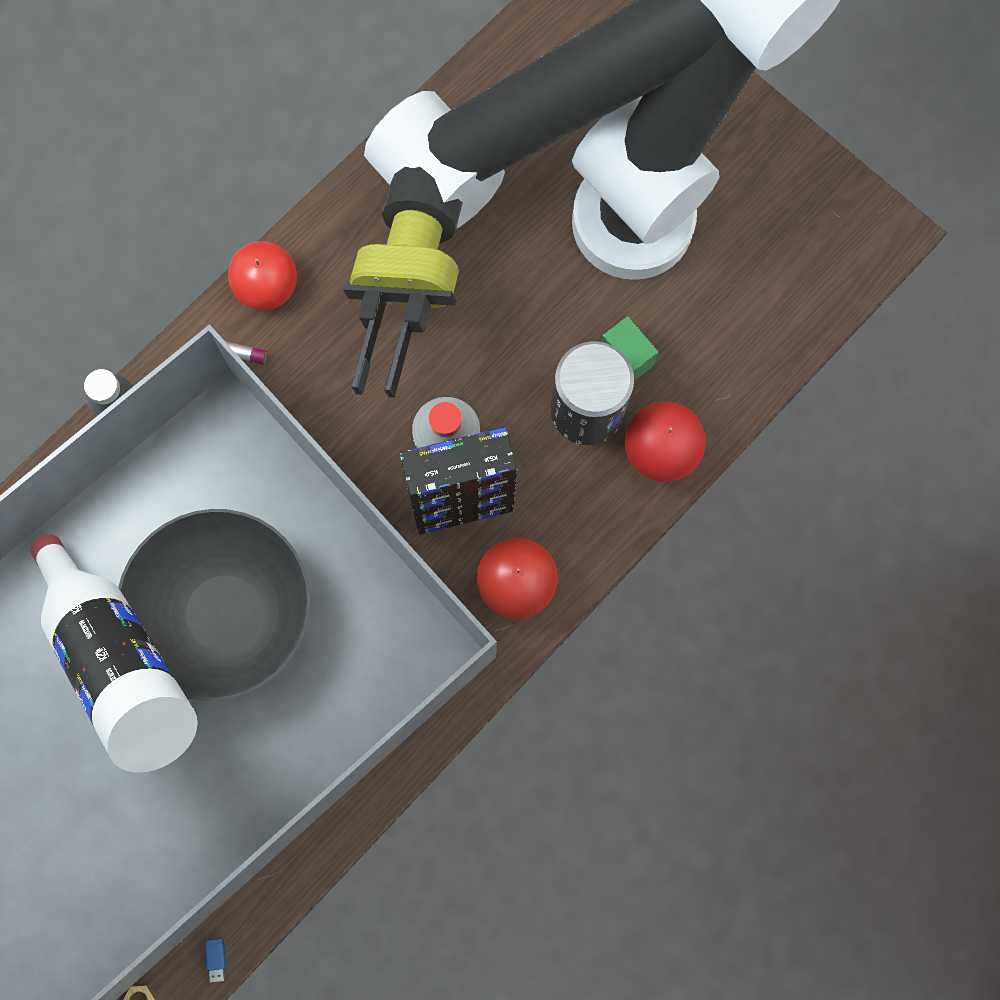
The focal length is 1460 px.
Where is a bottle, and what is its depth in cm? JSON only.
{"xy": [112, 664], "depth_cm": 121.0}
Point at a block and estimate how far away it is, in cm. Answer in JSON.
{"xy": [632, 346], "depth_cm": 144.2}
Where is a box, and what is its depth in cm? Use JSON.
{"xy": [461, 480], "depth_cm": 127.8}
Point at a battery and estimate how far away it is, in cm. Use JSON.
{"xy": [249, 353], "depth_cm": 146.7}
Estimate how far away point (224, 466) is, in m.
1.452
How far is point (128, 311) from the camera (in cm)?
230.9
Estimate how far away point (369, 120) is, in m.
2.386
